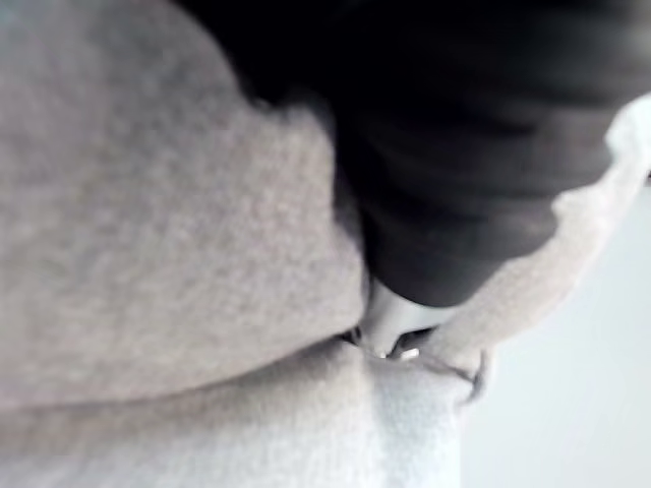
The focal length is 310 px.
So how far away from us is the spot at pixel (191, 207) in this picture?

5.4 cm.

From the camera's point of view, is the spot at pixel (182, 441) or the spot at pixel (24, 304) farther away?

The spot at pixel (182, 441).

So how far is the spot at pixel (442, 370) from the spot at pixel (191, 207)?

9.4 cm.

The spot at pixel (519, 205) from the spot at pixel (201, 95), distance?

5.5 cm.

